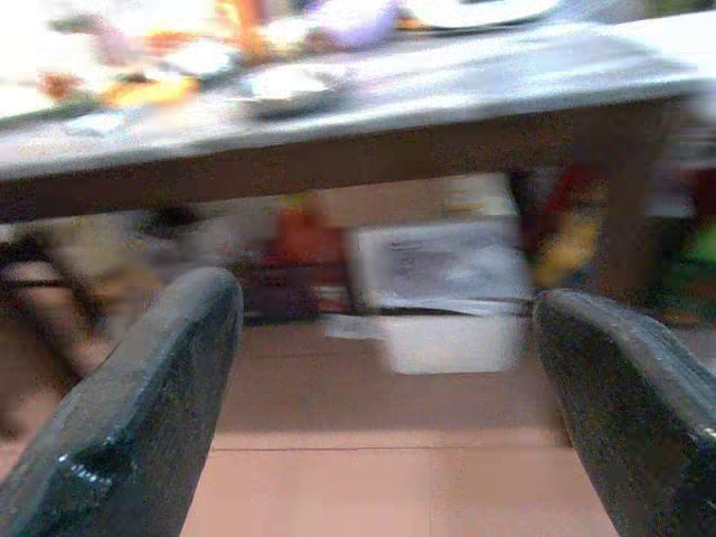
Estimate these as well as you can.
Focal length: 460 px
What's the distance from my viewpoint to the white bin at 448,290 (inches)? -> 36.8
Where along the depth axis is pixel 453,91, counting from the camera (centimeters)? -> 53.9
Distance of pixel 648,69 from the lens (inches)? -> 19.9
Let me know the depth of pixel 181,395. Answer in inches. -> 2.7
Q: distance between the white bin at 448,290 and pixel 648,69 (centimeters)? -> 52.6
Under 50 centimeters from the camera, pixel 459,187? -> No.
